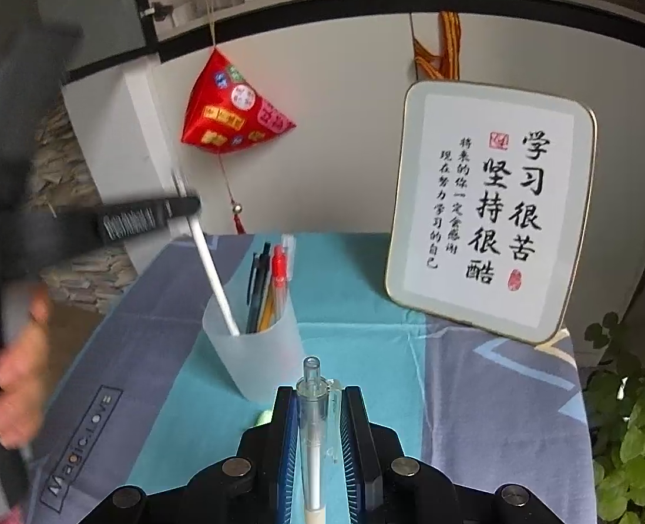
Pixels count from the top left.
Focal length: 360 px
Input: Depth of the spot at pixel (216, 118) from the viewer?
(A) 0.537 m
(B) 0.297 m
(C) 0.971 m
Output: A
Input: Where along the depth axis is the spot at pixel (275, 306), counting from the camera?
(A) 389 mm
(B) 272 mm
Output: B
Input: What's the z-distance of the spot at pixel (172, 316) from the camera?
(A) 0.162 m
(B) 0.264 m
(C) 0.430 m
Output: C
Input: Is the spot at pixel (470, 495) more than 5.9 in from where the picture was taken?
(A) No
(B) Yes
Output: A
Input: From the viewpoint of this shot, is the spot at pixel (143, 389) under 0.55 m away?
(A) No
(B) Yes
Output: B
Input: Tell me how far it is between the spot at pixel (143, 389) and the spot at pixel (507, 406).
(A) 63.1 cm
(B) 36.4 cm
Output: B
